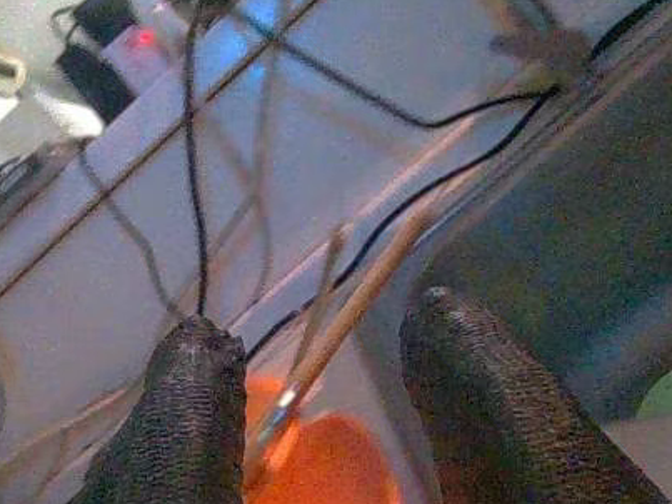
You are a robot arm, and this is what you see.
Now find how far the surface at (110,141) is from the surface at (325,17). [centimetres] 20.3 centimeters
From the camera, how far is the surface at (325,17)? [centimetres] 56.0 centimeters
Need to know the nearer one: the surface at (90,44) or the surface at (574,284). The surface at (574,284)
